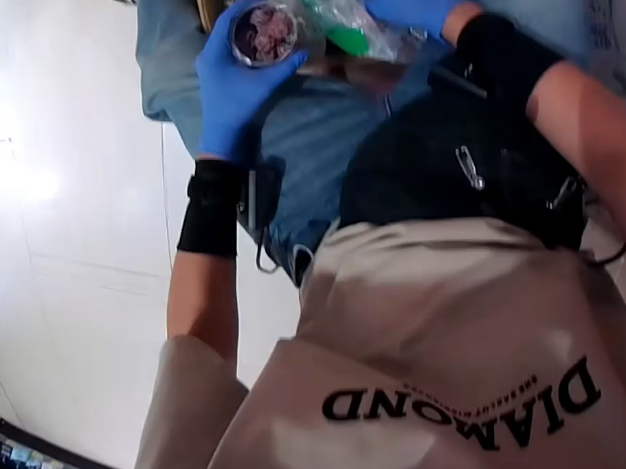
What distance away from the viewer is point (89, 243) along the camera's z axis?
4.204 ft

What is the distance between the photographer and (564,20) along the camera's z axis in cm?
36.8

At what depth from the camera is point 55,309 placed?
4.761ft

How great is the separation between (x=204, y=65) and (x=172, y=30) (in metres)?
0.28

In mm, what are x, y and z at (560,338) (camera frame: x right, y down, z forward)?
(146, 65, 216)

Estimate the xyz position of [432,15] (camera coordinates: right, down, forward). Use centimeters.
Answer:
(14.2, -26.3, 44.5)

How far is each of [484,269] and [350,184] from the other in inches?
6.26

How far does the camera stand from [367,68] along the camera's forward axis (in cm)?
93.9

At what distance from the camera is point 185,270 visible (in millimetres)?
448

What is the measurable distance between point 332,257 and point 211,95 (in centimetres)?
22.0

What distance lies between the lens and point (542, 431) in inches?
7.72

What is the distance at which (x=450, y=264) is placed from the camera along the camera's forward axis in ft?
1.09

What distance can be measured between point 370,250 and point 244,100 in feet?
0.70

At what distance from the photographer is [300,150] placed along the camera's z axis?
48.5cm

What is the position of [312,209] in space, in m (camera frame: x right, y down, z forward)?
(0.000, -0.027, 0.468)

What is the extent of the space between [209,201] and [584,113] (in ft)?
1.27

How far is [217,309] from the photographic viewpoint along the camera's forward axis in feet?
1.46

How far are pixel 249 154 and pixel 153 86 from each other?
0.735ft
